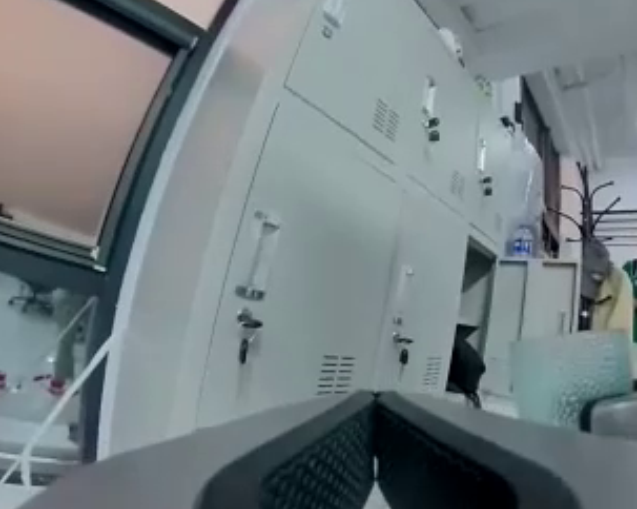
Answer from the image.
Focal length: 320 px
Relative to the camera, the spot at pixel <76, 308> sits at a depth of 888 mm.
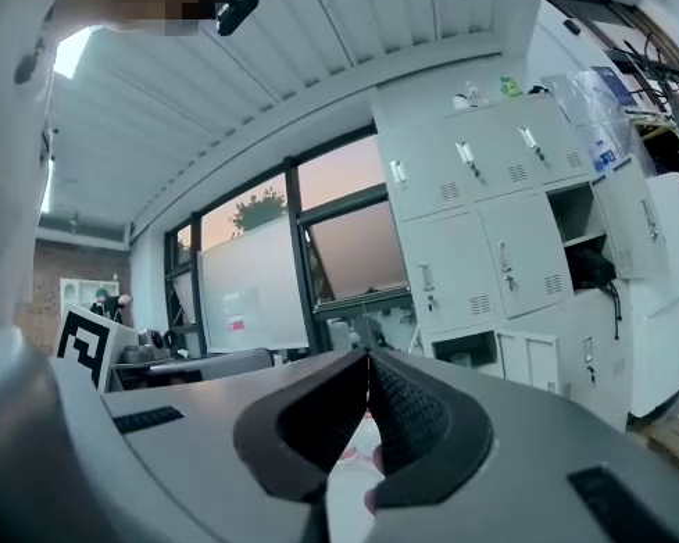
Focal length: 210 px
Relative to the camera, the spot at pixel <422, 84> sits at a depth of 1147 mm.
